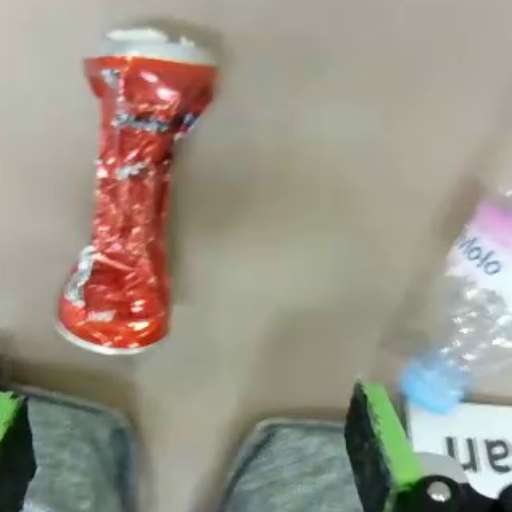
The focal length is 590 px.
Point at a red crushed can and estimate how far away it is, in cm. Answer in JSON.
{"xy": [150, 79], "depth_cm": 19.6}
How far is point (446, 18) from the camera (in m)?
0.221
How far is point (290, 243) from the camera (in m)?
0.269
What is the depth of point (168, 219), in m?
0.269
